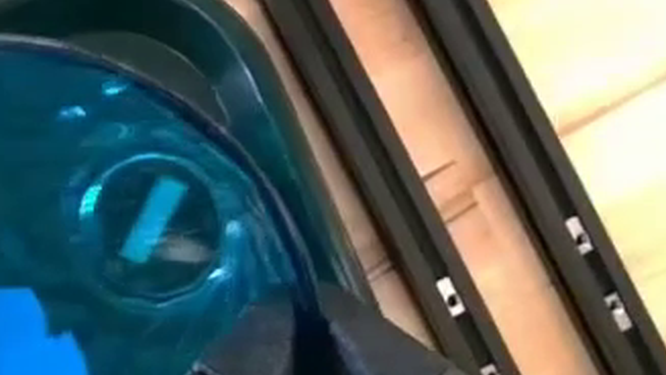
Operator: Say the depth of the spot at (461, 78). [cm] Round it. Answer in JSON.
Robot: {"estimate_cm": 27}
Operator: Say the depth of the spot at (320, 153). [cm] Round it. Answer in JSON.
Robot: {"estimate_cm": 25}
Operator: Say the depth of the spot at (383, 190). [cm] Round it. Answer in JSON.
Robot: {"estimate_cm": 25}
